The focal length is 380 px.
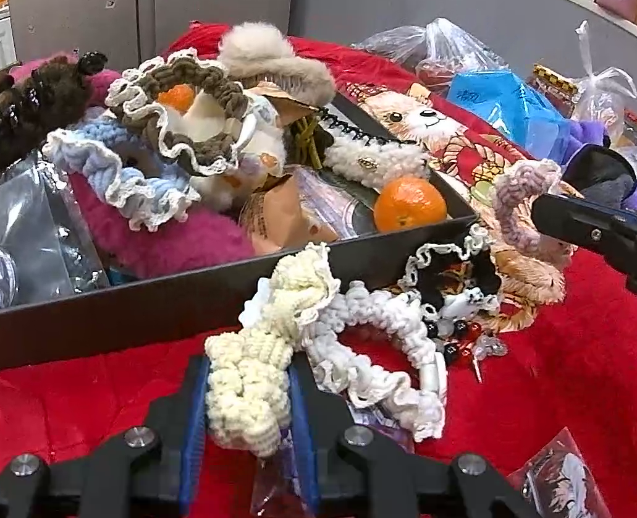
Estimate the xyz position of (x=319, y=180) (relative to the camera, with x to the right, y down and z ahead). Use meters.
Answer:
(0.001, -0.051, 0.242)

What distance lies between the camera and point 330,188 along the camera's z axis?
23.6 centimetres

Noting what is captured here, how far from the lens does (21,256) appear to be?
0.377 ft

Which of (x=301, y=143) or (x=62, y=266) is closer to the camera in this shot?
(x=62, y=266)

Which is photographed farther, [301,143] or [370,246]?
[301,143]

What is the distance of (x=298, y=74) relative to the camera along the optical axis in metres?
0.238

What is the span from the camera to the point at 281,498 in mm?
113

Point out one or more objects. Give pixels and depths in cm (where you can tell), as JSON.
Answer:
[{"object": "black lace scrunchie", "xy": [450, 266]}, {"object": "white scrunchie", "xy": [388, 353], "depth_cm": 16.3}, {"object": "cream knitted scrunchie", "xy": [259, 347], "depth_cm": 11.0}, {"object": "small clear packet", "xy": [561, 489]}, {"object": "orange", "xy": [410, 203], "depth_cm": 18.4}, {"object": "dark tray", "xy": [73, 316], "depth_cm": 11.4}]

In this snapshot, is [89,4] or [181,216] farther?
[89,4]

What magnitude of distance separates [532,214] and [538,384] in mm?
85

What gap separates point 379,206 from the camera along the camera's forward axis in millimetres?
195

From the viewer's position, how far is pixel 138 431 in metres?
0.071

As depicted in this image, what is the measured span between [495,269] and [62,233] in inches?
8.63

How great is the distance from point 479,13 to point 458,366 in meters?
0.776

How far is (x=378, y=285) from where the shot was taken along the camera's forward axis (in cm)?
18.2

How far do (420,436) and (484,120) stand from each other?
348mm

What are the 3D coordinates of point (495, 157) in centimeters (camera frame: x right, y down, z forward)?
(16.1, -8.9, 30.7)

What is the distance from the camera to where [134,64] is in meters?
0.961
